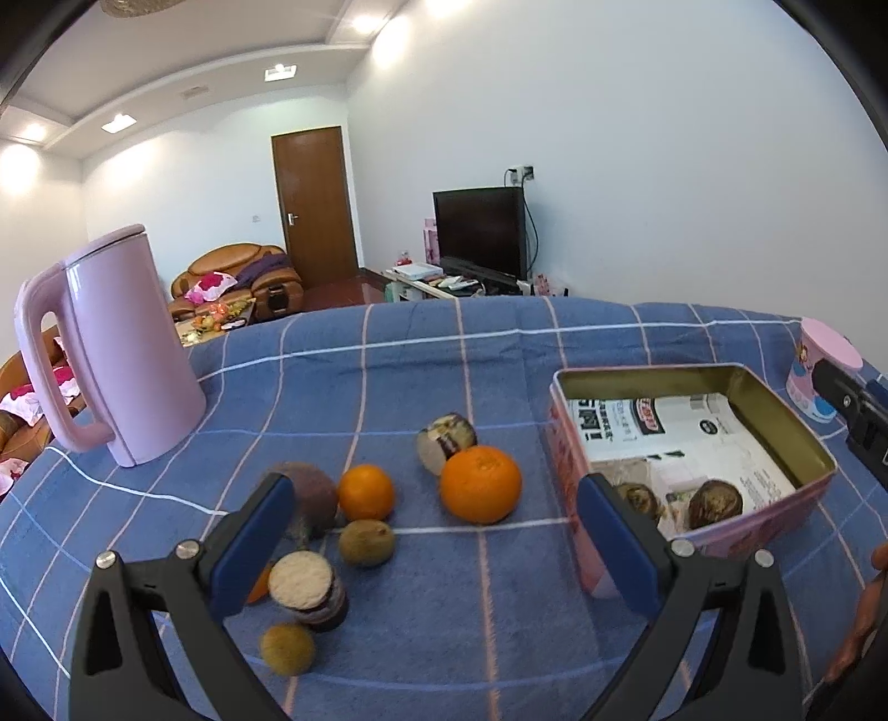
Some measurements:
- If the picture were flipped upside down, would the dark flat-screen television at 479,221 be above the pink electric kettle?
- no
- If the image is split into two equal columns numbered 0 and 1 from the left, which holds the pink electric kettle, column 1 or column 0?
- column 0
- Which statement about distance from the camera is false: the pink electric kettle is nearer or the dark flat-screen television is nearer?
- the dark flat-screen television is nearer
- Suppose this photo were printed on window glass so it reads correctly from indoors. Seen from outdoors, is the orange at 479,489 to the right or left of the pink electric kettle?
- left
